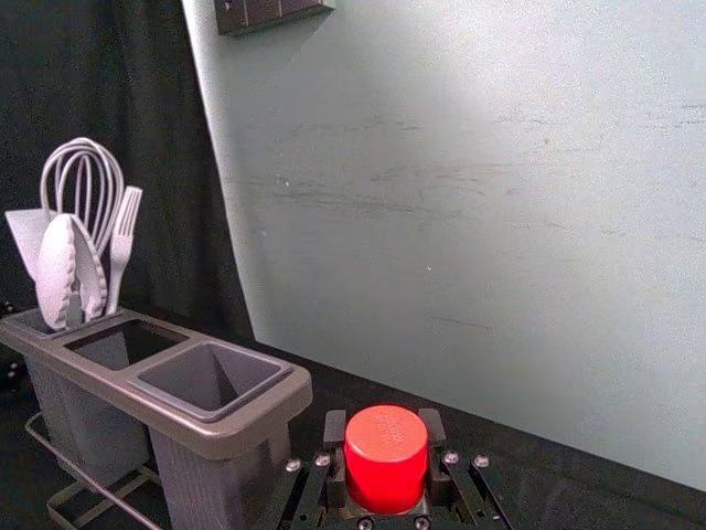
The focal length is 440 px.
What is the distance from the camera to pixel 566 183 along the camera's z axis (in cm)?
58.9

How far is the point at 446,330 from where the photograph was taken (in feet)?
2.51

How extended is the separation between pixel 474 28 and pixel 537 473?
0.56m

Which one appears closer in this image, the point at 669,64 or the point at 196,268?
the point at 669,64

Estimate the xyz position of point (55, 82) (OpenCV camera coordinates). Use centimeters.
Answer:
(-51.8, -32.1, 75.1)

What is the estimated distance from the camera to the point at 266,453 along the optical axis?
198 mm

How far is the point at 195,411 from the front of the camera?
0.584 ft

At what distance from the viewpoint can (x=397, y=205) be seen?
0.75 m

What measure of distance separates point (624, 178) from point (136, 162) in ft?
2.81

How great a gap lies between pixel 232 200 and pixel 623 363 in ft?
2.71

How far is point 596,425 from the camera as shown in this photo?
0.66m

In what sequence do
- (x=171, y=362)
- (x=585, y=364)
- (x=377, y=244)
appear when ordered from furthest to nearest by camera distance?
(x=377, y=244)
(x=585, y=364)
(x=171, y=362)

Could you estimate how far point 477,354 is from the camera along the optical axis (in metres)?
0.74

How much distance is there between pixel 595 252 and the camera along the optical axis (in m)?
0.59

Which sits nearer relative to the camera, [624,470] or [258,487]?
[258,487]

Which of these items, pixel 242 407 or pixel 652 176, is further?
pixel 652 176

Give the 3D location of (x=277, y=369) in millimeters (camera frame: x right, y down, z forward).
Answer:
(-37, 51, 212)

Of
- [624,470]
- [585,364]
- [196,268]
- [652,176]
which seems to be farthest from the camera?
[196,268]

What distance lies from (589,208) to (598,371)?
0.796 ft

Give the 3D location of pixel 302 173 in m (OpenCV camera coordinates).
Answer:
(-0.098, -0.182, 0.859)

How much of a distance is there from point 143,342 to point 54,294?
0.06 m

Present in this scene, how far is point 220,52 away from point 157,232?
400 millimetres

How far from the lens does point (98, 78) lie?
31.48 inches
